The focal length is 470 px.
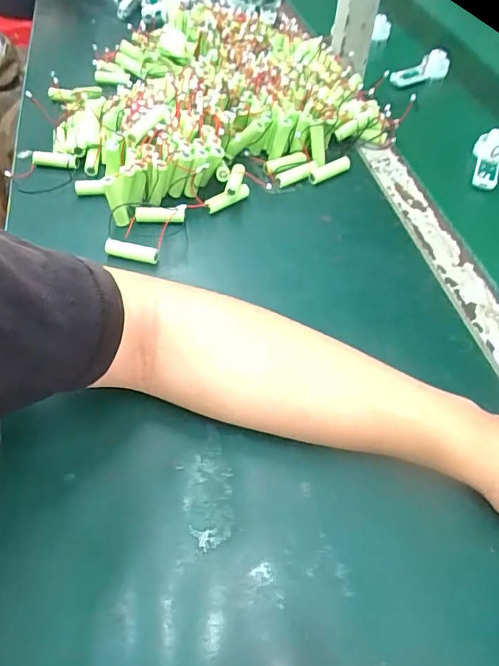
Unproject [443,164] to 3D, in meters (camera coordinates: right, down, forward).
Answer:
(0.357, -0.310, 0.871)

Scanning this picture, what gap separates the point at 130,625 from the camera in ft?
0.882

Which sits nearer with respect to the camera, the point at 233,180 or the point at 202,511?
the point at 202,511

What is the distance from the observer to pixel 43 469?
32.3 cm

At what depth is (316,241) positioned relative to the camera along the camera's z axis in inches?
18.20

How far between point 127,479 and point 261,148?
40.4 centimetres

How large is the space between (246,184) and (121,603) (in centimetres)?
39.3

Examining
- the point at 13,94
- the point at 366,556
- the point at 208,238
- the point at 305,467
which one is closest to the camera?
the point at 366,556

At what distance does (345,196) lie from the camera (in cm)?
51.3

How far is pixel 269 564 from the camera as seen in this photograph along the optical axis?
29.1 centimetres

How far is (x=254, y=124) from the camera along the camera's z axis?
0.504 meters

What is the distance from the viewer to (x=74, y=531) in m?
0.302

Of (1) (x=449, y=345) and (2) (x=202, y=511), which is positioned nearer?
(2) (x=202, y=511)

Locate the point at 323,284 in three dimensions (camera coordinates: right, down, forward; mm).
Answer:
(69, -45, 434)

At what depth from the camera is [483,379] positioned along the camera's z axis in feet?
1.222

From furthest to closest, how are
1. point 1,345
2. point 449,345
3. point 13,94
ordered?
point 13,94 > point 449,345 > point 1,345

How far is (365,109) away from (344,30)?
0.377 ft

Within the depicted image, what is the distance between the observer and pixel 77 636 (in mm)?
265

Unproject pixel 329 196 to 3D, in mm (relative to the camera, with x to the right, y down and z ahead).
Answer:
(87, -149, 513)

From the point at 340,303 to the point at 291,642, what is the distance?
0.262 metres

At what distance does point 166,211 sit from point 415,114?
1.721 ft

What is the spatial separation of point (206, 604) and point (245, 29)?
668 mm

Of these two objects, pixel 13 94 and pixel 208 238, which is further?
pixel 13 94
